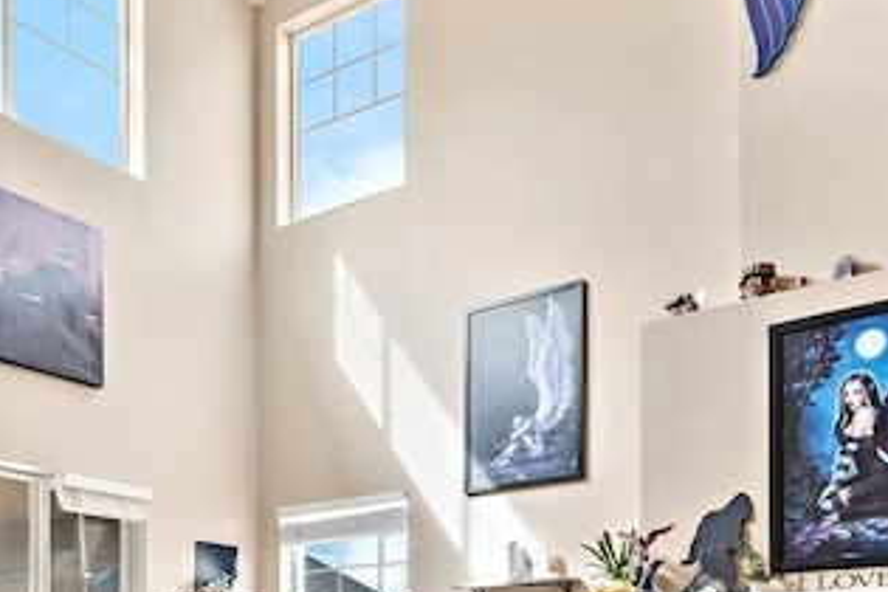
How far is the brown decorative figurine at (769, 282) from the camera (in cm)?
554.7
